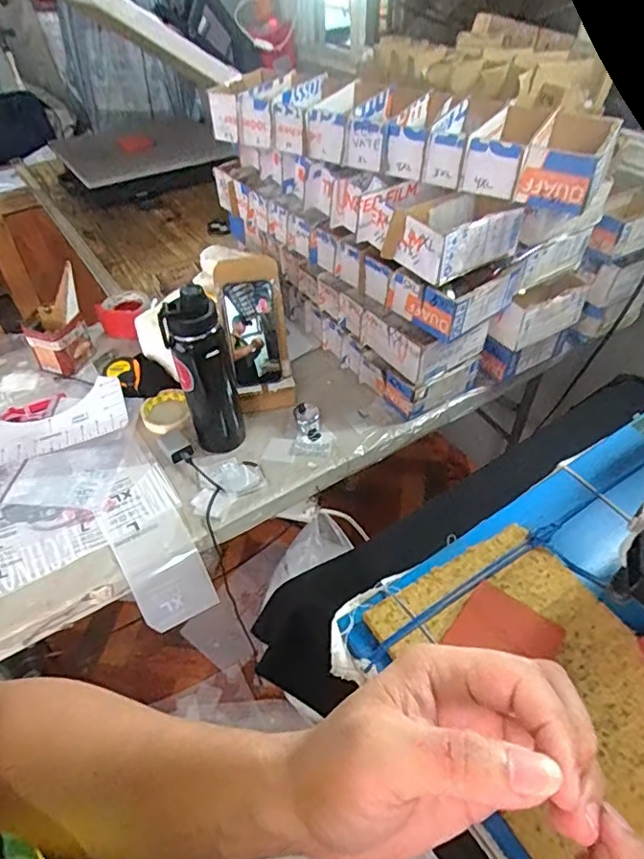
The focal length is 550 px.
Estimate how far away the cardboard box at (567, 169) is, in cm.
76.8
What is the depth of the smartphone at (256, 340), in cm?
88.0
